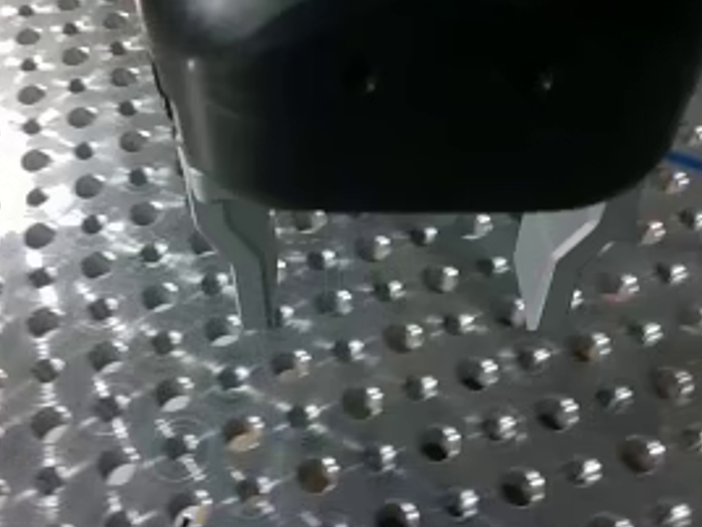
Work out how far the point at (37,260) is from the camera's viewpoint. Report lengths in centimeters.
21.2

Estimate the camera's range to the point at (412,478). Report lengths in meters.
0.177

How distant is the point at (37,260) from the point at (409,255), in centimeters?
9.9

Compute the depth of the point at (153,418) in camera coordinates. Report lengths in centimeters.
18.6

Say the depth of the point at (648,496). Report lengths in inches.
6.9

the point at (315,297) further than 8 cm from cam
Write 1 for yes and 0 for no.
1

